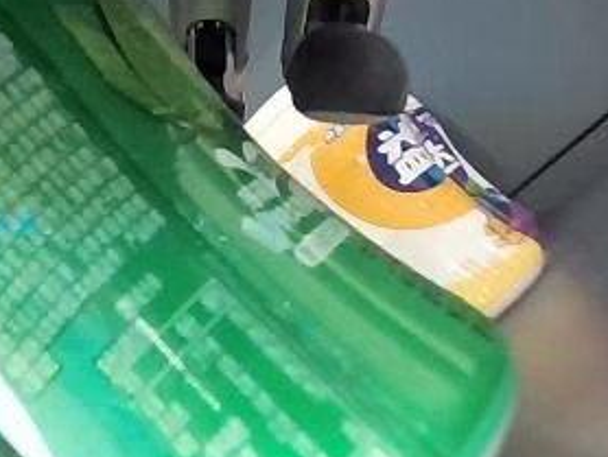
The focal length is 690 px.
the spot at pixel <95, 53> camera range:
0.072 meters
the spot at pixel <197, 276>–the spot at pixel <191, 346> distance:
0.007 meters
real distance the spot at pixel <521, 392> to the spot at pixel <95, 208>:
0.111 meters
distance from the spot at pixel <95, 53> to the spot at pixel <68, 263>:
0.023 meters
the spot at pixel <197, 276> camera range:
0.070 meters
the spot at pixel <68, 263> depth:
0.067 meters
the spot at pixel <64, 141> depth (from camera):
0.067 meters
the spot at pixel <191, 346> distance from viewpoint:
0.069 meters
